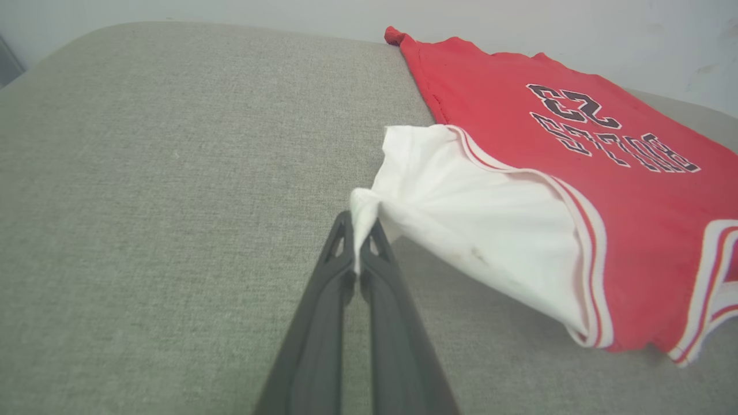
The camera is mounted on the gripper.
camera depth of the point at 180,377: 4.7in
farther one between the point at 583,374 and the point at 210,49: the point at 210,49
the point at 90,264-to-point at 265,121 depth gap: 3.1in
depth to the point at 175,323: 5.1in
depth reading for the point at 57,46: 19.7in
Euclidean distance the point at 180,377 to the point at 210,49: 11.7in
